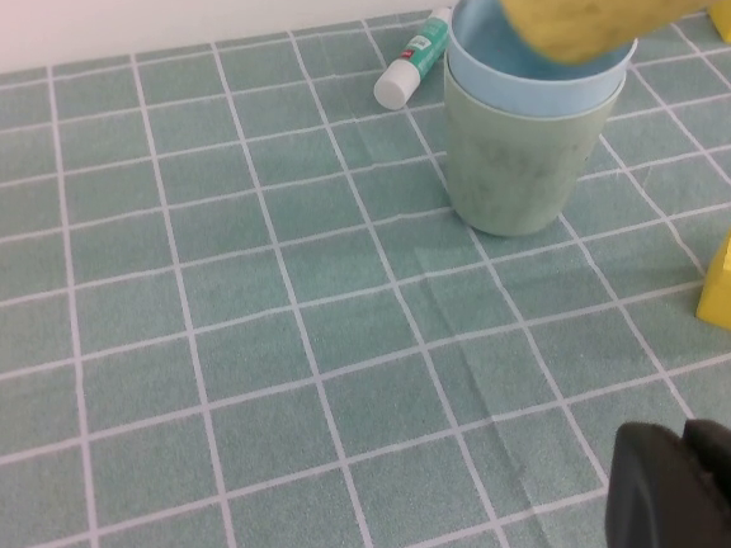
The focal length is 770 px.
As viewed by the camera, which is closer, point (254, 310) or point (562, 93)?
point (562, 93)

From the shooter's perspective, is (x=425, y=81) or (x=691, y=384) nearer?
(x=691, y=384)

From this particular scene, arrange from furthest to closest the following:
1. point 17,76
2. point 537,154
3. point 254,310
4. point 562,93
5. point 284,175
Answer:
1. point 17,76
2. point 284,175
3. point 254,310
4. point 537,154
5. point 562,93

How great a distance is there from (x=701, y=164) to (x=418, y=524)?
264mm

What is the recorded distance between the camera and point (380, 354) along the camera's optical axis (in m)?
0.34

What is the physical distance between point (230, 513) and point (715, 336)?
226 mm

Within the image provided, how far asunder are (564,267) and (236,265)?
6.29 inches

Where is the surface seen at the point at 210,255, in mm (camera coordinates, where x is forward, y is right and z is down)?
(380, -76, -9)

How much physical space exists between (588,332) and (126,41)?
328 millimetres

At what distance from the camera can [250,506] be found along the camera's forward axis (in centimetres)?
29.6

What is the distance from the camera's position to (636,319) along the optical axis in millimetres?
356

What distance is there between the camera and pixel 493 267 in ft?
1.23

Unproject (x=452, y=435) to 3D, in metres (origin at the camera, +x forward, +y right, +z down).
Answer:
(0.316, 0.036, 0.067)

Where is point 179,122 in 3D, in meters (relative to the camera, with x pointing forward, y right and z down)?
(0.447, -0.106, -0.087)

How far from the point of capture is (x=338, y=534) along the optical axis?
11.37 inches

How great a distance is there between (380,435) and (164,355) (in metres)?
0.10

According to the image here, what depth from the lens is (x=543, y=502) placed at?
297 millimetres

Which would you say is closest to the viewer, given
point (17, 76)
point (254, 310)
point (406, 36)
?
point (254, 310)

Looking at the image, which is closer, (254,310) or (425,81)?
(254,310)

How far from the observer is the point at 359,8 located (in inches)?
20.10

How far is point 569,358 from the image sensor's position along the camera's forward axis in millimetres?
341

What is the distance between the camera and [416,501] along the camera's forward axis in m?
0.30

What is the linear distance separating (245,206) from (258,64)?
125mm
